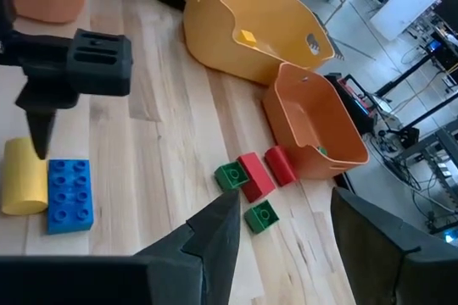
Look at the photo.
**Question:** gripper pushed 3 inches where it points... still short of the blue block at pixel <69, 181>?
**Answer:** Yes

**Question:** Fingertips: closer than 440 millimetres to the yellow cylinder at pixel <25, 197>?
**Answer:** Yes

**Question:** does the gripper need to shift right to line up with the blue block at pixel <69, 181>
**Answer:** No

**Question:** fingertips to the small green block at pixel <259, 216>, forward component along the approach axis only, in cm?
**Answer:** About 20.2 centimetres

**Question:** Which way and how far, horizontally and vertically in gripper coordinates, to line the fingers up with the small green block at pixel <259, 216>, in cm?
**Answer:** 0.9 centimetres left; 14.1 centimetres down

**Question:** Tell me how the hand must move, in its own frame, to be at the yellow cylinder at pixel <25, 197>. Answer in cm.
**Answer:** 19.4 centimetres left; 5.2 centimetres down; 9.1 centimetres forward

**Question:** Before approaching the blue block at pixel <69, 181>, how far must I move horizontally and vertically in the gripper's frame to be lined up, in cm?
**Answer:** 18.1 centimetres left; 5.4 centimetres down

